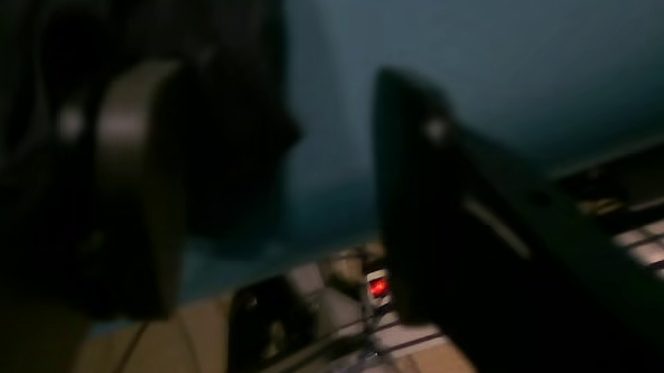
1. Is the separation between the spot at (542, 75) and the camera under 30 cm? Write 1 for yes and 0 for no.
1
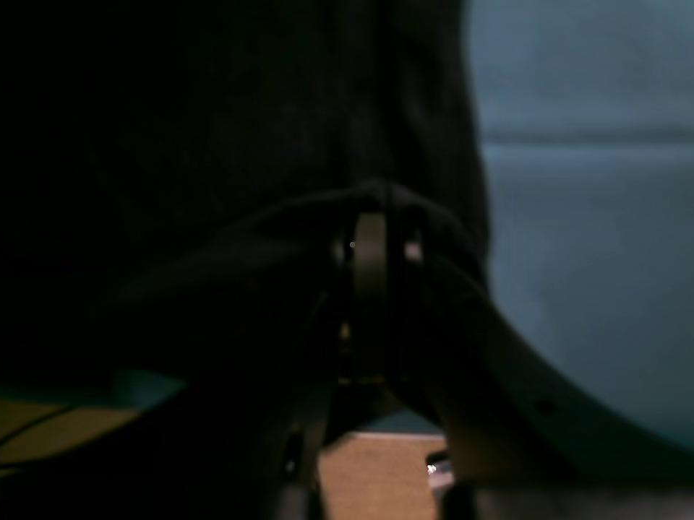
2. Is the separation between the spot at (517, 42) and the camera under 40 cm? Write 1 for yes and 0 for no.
1
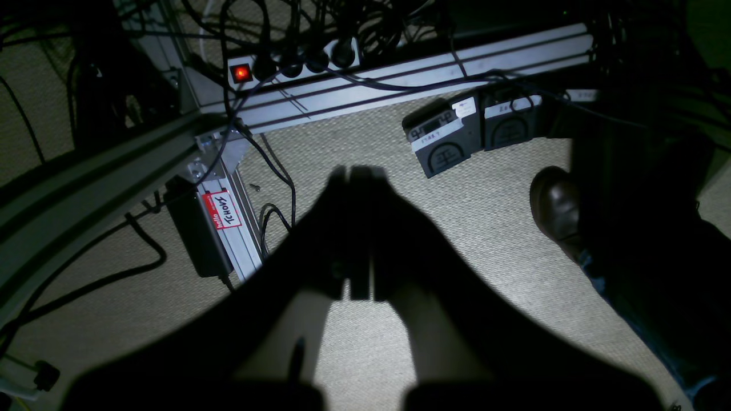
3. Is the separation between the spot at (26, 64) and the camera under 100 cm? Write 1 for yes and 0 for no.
1
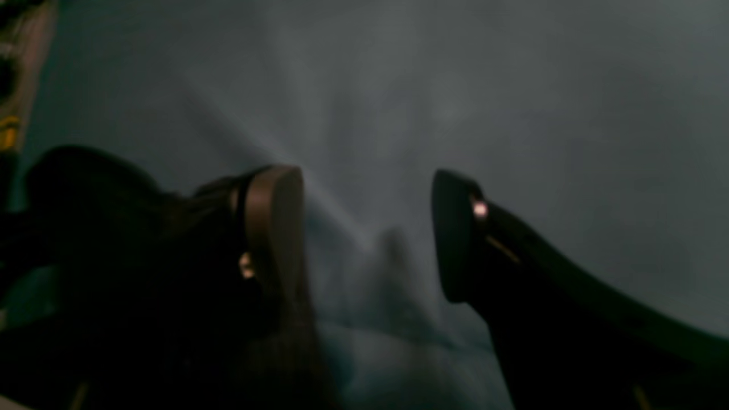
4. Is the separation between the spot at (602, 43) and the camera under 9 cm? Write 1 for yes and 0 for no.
0
